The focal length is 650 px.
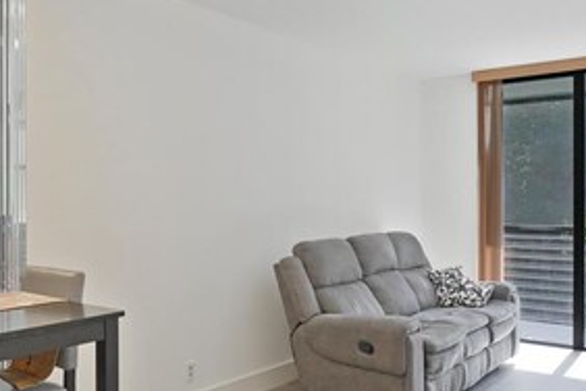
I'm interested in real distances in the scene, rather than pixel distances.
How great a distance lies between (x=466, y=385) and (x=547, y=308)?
6.24 feet

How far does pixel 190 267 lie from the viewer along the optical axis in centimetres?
388

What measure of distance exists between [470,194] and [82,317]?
4.71 meters

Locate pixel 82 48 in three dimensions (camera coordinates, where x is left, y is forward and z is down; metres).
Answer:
(1.08, 3.26, -0.75)

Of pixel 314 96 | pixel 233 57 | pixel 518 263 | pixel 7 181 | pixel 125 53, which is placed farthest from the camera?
pixel 518 263

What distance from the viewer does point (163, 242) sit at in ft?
12.1

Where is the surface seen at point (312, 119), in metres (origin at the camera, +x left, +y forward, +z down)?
(-0.14, 4.99, -0.58)

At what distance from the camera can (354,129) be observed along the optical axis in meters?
5.46

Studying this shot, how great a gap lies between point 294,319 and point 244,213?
763mm

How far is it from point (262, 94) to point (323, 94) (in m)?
0.75

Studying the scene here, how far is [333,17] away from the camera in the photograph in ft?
13.9

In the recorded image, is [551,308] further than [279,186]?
Yes

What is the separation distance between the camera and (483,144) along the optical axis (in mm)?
6125

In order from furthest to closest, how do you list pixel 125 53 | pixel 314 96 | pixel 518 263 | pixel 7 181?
pixel 518 263 > pixel 314 96 > pixel 125 53 > pixel 7 181

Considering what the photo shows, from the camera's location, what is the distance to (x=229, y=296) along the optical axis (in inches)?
164

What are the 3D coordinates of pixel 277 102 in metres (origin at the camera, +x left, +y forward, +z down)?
(0.12, 4.64, -0.66)

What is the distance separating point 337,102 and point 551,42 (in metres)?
1.63

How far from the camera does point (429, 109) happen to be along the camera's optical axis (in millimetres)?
6457

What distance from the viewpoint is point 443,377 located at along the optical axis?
4023mm

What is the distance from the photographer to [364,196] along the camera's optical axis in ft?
18.2

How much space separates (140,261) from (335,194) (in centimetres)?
206

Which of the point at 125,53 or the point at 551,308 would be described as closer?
the point at 125,53

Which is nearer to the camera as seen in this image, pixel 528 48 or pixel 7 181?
pixel 7 181
